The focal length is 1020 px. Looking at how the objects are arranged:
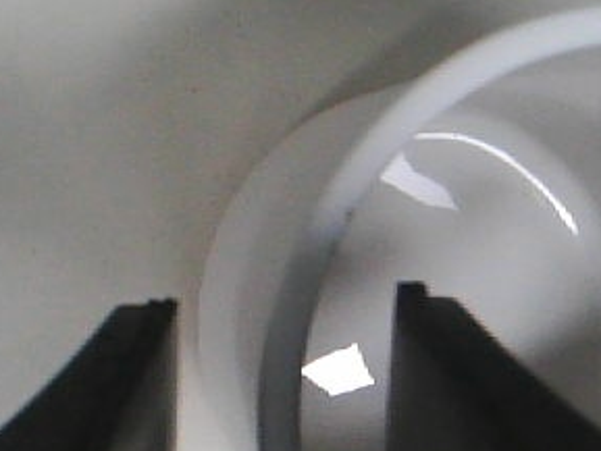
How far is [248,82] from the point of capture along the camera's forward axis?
19.3cm

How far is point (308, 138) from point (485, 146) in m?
0.037

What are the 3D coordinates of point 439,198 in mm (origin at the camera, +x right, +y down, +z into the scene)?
(28, -5, 204)

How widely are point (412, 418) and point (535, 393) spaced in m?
0.022

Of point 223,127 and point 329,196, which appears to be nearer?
point 329,196

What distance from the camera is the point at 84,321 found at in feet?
0.621

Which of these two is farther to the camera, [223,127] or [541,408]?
[223,127]

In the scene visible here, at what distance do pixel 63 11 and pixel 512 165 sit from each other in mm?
93

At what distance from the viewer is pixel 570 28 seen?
12.1 cm

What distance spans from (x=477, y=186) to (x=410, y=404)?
9.6 cm

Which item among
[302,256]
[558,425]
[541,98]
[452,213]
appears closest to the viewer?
[558,425]

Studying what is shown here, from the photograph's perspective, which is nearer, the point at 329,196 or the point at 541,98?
the point at 329,196

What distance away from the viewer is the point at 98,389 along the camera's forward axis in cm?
9.8

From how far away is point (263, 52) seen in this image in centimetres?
19.3

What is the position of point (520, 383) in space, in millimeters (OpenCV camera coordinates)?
(21, 15, 100)

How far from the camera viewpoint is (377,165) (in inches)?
4.60

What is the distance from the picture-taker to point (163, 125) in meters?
0.190

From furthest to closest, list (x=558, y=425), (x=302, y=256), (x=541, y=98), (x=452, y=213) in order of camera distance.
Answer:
(x=452, y=213) > (x=541, y=98) > (x=302, y=256) > (x=558, y=425)

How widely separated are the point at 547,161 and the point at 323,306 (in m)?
0.054

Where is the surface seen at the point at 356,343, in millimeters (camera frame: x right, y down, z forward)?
(11, 23, 202)

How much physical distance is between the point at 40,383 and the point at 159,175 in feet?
0.141

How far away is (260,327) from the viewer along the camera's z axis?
0.126m

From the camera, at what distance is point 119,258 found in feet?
0.623
